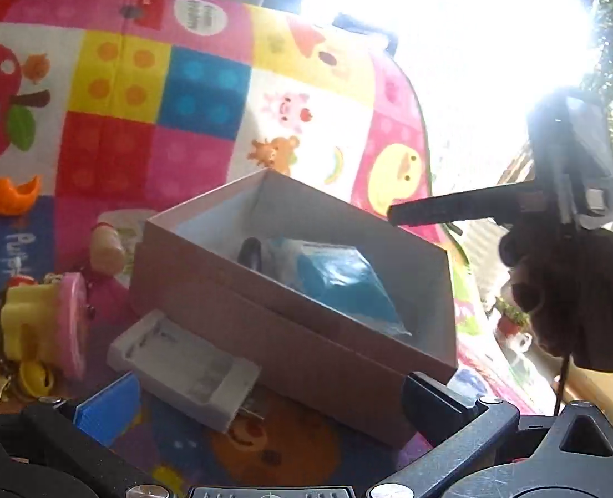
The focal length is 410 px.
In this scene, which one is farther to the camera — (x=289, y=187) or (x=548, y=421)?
(x=289, y=187)

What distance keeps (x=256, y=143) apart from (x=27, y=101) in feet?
0.877

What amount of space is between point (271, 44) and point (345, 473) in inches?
18.85

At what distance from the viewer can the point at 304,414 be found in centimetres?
23.0

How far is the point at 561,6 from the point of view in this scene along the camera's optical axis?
4.961 ft

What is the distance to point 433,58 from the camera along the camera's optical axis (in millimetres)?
2414

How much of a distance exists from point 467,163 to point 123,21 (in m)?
2.255

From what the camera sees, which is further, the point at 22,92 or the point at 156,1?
the point at 156,1

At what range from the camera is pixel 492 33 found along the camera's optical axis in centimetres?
202.9

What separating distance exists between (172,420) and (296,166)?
1.294 ft

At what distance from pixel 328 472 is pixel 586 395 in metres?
1.798

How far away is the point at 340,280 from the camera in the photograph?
28.6 cm

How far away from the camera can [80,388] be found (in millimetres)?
181

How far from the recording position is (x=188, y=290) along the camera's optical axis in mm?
229

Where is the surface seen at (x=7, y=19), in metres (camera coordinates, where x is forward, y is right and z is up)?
(0.300, -0.304, 0.251)

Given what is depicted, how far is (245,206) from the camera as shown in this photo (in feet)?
1.252

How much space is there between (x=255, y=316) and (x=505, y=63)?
2.404 m

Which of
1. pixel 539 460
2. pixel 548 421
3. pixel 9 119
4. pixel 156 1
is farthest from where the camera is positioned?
pixel 156 1

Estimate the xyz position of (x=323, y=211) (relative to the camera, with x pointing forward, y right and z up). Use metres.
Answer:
(0.394, 0.017, 0.036)

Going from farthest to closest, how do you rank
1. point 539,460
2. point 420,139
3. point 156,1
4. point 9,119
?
point 420,139 → point 156,1 → point 9,119 → point 539,460

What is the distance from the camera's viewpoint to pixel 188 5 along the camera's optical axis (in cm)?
43.4

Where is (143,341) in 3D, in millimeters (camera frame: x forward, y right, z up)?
(213, -89, -51)

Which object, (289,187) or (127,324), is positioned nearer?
(127,324)
